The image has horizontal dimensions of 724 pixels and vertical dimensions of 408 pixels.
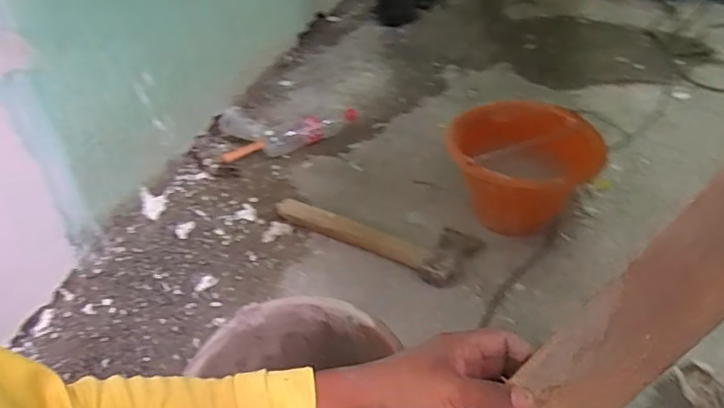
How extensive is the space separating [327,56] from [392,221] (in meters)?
0.762

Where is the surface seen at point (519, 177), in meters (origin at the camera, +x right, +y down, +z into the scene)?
(0.242, -0.041, 0.813)

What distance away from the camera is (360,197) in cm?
102.3

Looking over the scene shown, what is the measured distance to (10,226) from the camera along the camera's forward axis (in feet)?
2.629

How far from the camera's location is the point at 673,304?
36.6 centimetres

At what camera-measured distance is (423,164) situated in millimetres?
1095

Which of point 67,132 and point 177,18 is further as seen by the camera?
point 177,18

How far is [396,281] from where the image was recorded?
0.887 metres

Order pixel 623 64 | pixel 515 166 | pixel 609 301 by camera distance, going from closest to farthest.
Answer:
1. pixel 609 301
2. pixel 515 166
3. pixel 623 64

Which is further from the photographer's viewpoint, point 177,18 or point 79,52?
point 177,18

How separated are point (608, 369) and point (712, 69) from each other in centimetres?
131.8

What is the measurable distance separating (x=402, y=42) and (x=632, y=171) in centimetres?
84.0

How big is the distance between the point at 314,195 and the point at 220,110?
1.270 ft

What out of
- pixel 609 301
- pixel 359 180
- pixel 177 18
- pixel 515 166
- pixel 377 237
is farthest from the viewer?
pixel 177 18

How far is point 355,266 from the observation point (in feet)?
2.975

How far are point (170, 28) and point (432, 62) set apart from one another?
689mm

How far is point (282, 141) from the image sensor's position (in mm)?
1160

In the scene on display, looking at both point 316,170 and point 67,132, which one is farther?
point 316,170

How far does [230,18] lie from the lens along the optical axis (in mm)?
1351

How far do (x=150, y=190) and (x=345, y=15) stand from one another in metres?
1.040

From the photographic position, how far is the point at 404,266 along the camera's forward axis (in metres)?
0.888

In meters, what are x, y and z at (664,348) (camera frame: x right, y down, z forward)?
(0.212, 0.101, 0.370)

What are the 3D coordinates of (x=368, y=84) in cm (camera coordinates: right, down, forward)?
(1.8, -31.7, 140.5)
